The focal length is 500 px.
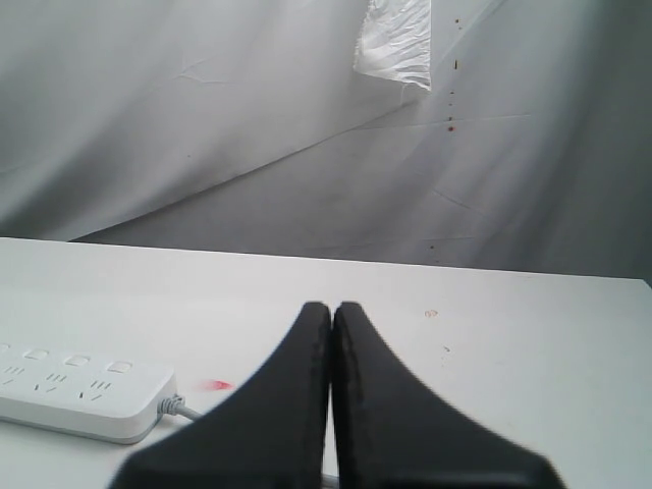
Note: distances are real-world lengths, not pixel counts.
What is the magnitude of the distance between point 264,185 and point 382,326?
581 millimetres

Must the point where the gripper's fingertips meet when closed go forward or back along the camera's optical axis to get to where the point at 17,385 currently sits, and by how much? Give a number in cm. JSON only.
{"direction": "forward", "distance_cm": 30.1}

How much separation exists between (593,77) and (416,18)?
1.208ft

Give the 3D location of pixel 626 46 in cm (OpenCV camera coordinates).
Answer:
(56.5, -32.9, 95.1)

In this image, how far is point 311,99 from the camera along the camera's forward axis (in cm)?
101.3

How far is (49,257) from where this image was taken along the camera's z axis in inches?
29.24

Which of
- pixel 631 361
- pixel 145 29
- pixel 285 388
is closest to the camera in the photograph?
pixel 285 388

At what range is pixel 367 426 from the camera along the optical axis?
0.213 ft

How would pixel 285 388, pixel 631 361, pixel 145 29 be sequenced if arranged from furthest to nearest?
pixel 145 29, pixel 631 361, pixel 285 388

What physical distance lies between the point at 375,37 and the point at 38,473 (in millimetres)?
794

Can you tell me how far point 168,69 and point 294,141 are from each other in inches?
11.31

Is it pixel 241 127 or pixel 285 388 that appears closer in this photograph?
pixel 285 388

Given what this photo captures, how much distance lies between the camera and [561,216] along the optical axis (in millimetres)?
1066

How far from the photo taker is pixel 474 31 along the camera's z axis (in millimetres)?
957

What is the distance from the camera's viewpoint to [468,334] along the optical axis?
557mm

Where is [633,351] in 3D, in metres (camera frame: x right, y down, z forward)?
(0.321, 0.136, 0.529)

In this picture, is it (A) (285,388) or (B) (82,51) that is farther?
(B) (82,51)

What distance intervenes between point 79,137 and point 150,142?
0.484 ft

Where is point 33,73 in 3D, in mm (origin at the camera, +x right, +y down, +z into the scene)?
(-591, -299, 1026)

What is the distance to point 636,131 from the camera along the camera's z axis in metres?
1.000

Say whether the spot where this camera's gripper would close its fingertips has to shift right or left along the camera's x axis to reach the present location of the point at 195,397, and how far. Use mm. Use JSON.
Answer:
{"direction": "left", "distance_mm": 119}

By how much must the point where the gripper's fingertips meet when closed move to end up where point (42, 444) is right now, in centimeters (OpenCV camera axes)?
(-22.3, 14.1, 27.8)

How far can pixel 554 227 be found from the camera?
107.5 centimetres

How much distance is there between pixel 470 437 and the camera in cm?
6.2

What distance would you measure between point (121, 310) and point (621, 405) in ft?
1.735

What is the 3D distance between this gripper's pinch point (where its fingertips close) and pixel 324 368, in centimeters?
3.2

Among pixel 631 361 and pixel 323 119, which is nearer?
pixel 631 361
